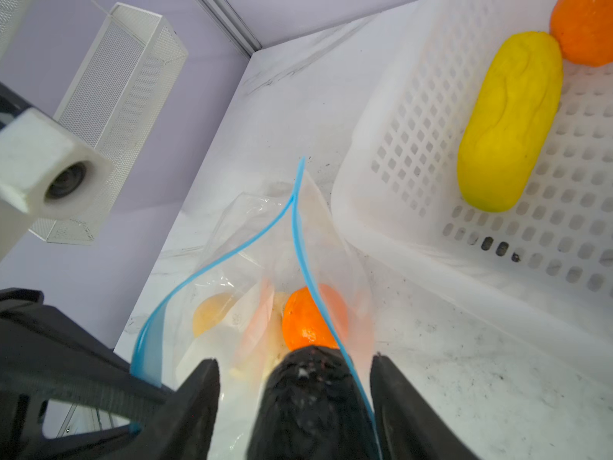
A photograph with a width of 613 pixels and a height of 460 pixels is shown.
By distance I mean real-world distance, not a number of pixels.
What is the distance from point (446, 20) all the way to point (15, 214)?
26.7 cm

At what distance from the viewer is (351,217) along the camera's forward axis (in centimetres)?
16.5

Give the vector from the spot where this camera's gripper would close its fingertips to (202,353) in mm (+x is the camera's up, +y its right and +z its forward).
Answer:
(-85, -114, 199)

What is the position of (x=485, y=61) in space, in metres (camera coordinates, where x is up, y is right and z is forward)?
(0.129, 0.146, 0.216)

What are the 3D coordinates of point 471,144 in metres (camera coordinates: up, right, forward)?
(0.059, 0.120, 0.196)

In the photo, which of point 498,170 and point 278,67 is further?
point 278,67

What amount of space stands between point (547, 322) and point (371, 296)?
5.93 inches

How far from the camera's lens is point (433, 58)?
0.188 m

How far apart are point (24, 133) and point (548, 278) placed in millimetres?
285

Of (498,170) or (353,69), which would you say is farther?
(353,69)

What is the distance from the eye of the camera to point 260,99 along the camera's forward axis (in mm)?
479

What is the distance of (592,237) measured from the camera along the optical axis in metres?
0.176

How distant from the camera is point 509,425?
0.572 feet

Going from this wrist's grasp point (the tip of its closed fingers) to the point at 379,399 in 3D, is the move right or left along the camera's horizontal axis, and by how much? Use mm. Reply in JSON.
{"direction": "right", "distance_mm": 31}

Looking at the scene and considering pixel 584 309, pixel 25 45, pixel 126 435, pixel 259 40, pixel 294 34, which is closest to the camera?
pixel 126 435

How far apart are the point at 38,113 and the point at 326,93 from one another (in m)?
0.350

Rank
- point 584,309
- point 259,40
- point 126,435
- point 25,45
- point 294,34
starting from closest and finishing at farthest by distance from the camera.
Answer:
point 126,435
point 584,309
point 25,45
point 294,34
point 259,40

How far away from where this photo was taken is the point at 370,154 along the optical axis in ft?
0.586

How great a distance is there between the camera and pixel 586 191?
0.184 m

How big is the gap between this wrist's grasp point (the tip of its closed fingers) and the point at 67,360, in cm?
8.2

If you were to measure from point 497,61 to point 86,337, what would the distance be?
294 millimetres

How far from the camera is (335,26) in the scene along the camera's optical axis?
415mm

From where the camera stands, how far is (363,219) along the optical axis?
17.1cm

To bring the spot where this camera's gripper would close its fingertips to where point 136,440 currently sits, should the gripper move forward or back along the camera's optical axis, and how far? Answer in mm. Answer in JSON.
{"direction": "back", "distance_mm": 36}

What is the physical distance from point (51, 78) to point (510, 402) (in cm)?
64.8

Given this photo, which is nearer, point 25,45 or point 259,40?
point 25,45

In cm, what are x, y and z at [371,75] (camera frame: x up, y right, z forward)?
(18.9, 8.3, 33.6)
